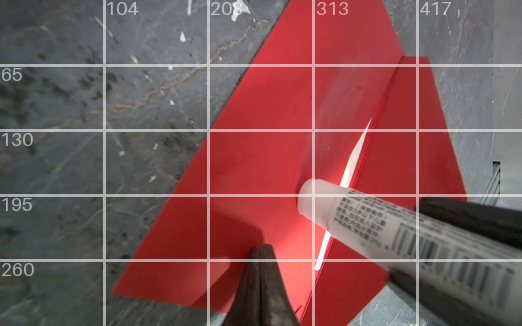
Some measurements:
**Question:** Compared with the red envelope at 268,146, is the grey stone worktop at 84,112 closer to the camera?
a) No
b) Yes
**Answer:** b) Yes

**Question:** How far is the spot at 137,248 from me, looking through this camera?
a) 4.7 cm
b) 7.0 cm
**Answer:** b) 7.0 cm

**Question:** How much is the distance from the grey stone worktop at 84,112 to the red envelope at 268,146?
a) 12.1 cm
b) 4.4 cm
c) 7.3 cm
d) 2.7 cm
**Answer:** c) 7.3 cm

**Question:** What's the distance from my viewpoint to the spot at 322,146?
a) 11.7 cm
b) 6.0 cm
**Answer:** a) 11.7 cm

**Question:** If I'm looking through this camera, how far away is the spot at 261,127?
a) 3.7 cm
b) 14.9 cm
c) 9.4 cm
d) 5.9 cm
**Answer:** c) 9.4 cm

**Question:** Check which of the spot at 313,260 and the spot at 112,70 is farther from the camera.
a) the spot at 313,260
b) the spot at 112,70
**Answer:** a) the spot at 313,260

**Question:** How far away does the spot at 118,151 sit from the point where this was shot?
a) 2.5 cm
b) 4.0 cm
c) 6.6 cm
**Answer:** c) 6.6 cm

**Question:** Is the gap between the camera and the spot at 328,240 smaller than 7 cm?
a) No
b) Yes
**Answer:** a) No

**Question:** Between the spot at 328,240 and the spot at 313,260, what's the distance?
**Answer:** 1.7 cm

